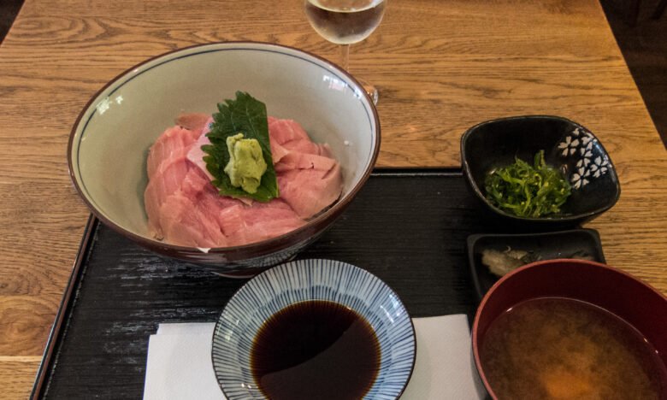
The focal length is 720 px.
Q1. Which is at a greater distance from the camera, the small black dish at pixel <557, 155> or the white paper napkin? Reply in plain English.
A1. The more distant is the small black dish.

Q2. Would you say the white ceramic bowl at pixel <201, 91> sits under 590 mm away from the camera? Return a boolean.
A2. True

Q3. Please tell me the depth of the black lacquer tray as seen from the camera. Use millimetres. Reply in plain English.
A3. It's roughly 418 mm from the lens.

